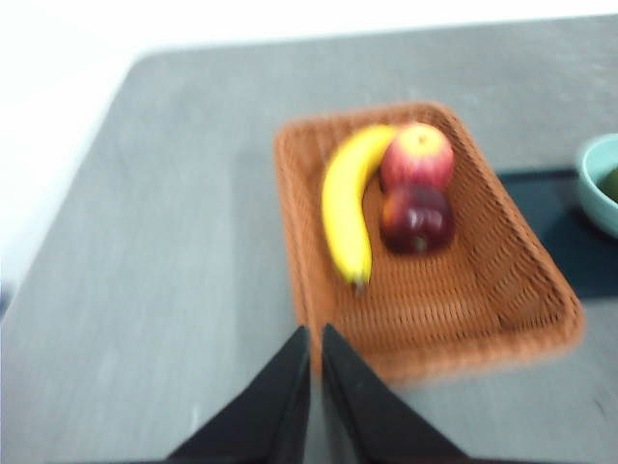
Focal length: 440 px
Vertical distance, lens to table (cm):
33.1
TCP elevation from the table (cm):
21.9
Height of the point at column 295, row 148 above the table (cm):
4.8
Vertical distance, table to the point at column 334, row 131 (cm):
5.1
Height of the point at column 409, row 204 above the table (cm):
6.5
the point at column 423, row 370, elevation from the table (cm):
5.7
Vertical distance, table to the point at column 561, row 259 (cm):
0.0
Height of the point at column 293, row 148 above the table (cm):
5.0
